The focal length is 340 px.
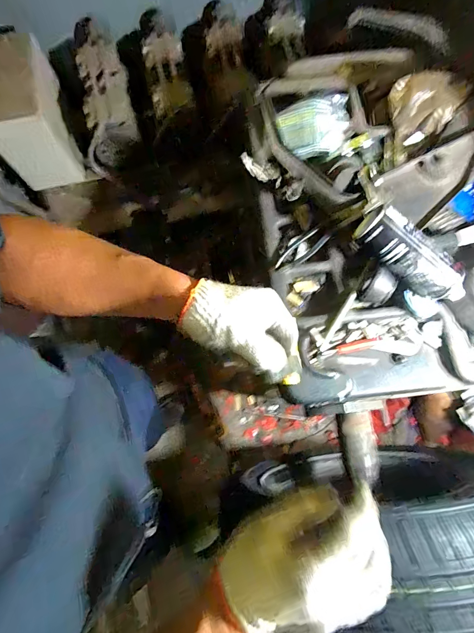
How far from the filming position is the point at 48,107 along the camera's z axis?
2.973 ft

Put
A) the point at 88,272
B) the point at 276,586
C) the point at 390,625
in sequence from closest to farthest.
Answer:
1. the point at 276,586
2. the point at 88,272
3. the point at 390,625

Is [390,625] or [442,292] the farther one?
[442,292]

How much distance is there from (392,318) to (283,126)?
401mm

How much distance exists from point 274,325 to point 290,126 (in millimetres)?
466

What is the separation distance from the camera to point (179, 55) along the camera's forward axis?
35.63 inches

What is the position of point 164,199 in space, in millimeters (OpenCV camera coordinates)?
(-247, -398, 1151)

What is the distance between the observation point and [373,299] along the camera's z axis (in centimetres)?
54.2

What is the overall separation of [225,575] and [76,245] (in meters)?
0.32

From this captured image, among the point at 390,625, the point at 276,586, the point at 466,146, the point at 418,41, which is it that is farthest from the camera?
the point at 418,41

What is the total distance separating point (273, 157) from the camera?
625 millimetres

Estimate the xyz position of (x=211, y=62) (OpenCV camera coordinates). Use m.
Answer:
(-0.072, -0.731, 0.965)

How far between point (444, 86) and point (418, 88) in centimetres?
5.0

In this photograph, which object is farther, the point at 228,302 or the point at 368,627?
the point at 368,627

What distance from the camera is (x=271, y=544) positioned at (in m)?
0.28

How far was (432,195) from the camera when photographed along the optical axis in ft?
1.85

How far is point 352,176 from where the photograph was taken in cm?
58.3

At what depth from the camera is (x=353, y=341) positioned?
0.56m

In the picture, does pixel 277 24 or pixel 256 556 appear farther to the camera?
pixel 277 24

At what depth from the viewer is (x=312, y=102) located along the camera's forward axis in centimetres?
63.3

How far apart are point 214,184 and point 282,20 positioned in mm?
478

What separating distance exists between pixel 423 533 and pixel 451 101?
676mm

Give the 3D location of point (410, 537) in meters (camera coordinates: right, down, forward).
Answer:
(0.202, 0.256, 0.397)
